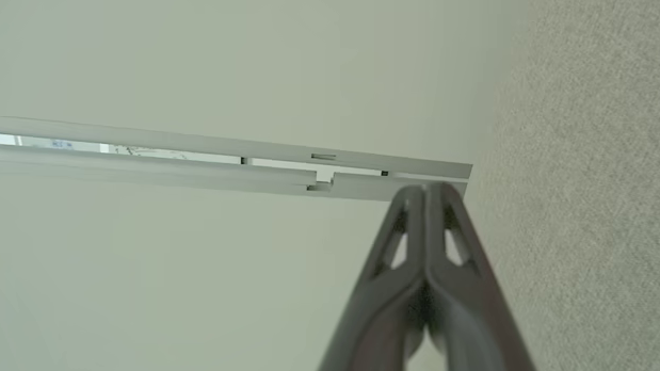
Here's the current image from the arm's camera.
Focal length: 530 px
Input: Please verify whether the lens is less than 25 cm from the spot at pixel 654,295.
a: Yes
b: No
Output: a
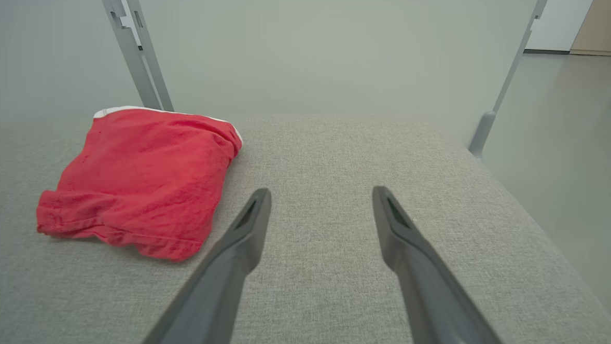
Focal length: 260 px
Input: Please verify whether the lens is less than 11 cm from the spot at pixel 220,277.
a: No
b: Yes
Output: b
